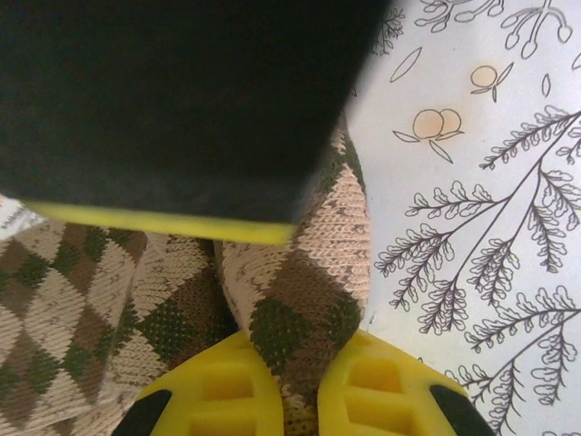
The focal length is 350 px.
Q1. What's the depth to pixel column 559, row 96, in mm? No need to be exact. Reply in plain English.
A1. The distance from the camera to pixel column 559, row 96 is 94 mm.

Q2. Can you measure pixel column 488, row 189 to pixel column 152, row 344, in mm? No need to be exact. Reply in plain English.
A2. distance from pixel column 488, row 189 to pixel column 152, row 344 is roughly 98 mm

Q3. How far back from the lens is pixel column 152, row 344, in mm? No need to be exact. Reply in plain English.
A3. In camera coordinates, pixel column 152, row 344 has a depth of 90 mm.

